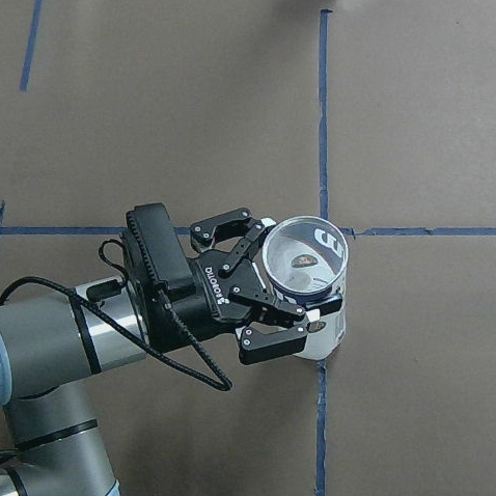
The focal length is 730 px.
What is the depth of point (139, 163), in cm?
93.1
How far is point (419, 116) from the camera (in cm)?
95.9
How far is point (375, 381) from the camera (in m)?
0.831
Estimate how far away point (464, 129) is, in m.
0.949
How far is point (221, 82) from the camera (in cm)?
97.6
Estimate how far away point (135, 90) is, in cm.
97.2
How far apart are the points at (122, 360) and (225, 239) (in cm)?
15.0
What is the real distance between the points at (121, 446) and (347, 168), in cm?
43.8
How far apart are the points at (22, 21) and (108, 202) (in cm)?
32.8
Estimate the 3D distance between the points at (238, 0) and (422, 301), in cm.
51.9
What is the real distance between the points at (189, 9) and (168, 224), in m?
0.592
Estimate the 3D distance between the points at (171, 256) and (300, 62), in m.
0.538
